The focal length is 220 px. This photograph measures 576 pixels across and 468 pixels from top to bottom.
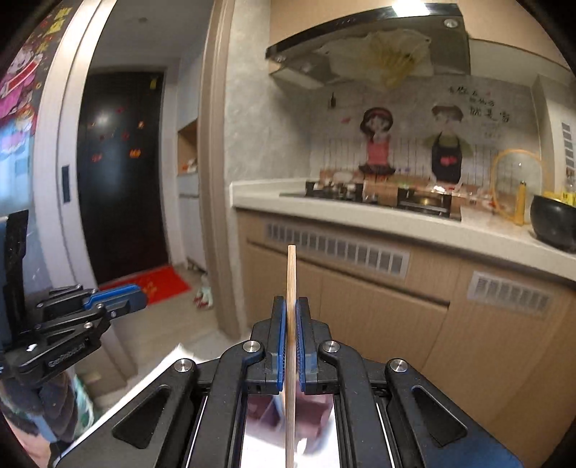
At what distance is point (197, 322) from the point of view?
1.384m

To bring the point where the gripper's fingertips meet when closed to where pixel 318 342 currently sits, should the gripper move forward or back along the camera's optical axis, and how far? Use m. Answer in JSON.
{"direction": "back", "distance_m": 0.044}

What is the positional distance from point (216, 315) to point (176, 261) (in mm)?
1327

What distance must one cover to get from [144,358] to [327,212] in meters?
1.293

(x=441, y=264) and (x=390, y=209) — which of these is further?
(x=390, y=209)

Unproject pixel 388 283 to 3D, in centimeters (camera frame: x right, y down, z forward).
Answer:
(29.7, 11.7, 61.1)

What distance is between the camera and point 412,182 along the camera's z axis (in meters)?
0.981

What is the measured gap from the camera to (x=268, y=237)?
939 millimetres

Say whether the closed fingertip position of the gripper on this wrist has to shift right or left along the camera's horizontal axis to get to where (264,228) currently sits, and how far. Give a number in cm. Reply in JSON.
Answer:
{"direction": "left", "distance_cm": 10.7}

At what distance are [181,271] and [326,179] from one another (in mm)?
1736

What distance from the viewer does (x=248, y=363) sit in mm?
71

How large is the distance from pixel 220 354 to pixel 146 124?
2.233 meters

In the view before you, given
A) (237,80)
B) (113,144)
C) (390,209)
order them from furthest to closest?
(113,144) > (237,80) > (390,209)

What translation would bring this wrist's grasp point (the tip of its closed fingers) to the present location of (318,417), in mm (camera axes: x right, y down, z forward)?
(49, 257, 159)

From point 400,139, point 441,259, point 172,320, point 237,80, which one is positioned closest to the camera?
point 441,259

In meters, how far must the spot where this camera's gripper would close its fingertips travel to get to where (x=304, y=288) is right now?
0.749

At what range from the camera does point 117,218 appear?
1755mm

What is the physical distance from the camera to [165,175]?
1.929 meters

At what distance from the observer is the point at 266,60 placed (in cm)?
92.9

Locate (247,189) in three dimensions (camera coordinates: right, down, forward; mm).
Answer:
(-209, -272, 1073)

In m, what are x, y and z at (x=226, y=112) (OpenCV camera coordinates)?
(-0.291, -0.615, 0.880)

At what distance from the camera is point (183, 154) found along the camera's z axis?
194.7 centimetres

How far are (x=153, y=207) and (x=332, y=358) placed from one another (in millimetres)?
2447

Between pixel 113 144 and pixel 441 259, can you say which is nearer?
pixel 441 259

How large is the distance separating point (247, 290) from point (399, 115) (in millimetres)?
1246

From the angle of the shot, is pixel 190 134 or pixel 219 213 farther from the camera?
pixel 190 134

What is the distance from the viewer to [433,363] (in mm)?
532
